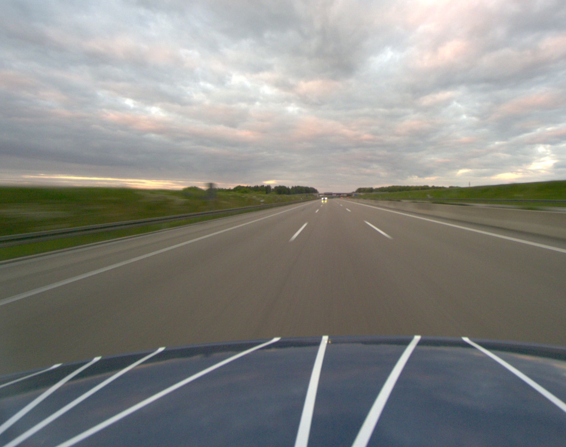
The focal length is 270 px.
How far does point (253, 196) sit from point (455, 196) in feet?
149

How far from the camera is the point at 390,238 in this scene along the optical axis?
1001cm

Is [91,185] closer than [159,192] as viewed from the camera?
Yes

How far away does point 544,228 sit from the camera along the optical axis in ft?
25.2

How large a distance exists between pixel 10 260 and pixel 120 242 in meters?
3.54

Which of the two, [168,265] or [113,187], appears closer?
[168,265]

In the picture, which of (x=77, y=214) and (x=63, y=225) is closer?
(x=63, y=225)

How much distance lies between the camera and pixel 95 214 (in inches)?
662

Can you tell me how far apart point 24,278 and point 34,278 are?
30 centimetres

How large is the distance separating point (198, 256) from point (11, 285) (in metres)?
3.72

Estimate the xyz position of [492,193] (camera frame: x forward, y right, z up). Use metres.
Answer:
(44.36, 38.72, 5.31)

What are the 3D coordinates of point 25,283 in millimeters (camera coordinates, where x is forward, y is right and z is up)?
(7016, -5418, -1237)

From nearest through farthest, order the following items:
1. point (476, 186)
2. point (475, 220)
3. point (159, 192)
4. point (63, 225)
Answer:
point (475, 220), point (63, 225), point (159, 192), point (476, 186)

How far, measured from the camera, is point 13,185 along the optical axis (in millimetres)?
15302

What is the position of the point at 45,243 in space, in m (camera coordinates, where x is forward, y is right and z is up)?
(9.67, -7.03, -0.54)

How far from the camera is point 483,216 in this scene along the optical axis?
36.9ft

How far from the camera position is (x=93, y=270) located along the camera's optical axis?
787 centimetres

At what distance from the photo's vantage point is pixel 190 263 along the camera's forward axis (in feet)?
25.8

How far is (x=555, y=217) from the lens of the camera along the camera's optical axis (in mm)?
7248

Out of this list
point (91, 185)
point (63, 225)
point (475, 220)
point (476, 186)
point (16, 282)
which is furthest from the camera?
point (476, 186)

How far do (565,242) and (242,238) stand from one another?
1109 centimetres

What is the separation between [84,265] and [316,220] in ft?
41.3

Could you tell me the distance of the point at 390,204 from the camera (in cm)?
3042
